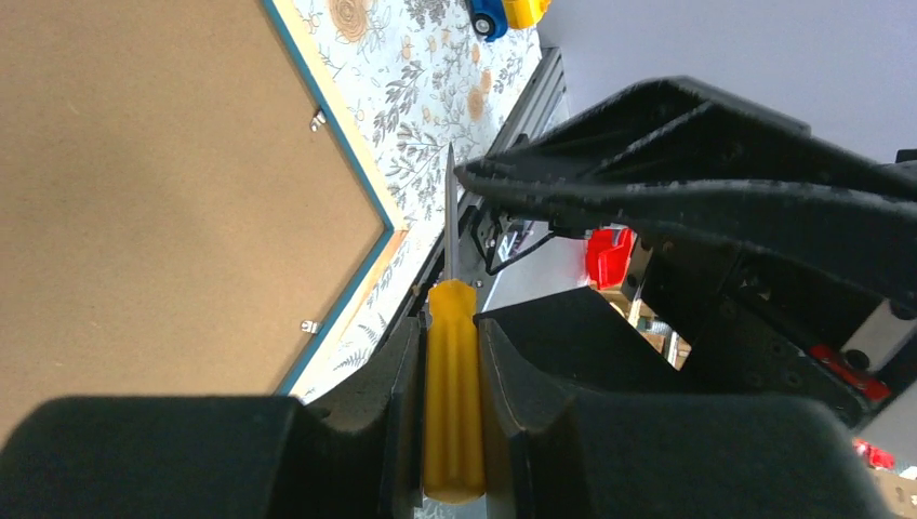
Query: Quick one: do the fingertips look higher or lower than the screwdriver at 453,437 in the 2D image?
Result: Higher
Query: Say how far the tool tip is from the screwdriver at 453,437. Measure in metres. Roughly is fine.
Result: Approx. 0.05 m
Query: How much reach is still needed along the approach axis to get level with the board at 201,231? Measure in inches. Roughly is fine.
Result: Approx. 4 in
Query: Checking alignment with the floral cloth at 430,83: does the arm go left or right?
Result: Left
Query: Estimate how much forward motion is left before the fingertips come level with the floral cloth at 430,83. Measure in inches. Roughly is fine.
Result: Approx. 14 in
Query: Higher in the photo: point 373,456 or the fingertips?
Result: The fingertips
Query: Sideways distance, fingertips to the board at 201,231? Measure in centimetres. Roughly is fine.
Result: Left 15 cm
